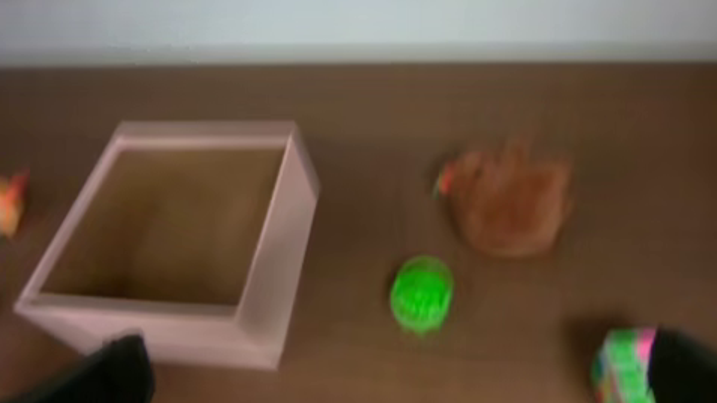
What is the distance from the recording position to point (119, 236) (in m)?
0.497

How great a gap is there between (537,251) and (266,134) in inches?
11.06

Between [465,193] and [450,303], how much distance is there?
0.335 feet

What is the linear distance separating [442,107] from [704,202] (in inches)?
11.73

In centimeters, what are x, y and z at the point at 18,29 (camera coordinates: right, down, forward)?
(-51.4, -26.2, 75.3)

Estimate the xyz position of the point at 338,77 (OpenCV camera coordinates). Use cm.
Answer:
(-2.6, -16.9, 65.9)

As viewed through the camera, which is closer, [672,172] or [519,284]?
[519,284]

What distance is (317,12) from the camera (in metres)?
0.646

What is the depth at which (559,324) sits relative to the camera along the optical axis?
420 millimetres

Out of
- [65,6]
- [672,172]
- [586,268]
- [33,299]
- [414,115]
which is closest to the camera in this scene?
[33,299]

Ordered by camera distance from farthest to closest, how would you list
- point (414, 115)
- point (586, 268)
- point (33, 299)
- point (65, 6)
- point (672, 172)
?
1. point (65, 6)
2. point (414, 115)
3. point (672, 172)
4. point (586, 268)
5. point (33, 299)

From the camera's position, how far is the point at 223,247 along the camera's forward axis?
1.706 ft

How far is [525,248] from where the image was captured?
17.39 inches

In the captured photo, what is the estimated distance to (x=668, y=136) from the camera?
0.518 m

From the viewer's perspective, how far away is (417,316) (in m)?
0.422

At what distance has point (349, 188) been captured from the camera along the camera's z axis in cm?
54.5

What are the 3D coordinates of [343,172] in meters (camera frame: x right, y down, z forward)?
(-0.016, -0.034, 0.559)

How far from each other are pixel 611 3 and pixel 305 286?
48.1cm

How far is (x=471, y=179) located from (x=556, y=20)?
0.289 metres

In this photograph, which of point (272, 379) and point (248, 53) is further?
point (248, 53)

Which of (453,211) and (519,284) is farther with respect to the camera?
(453,211)

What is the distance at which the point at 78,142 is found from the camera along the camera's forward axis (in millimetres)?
660

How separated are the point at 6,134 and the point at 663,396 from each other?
2.697 feet
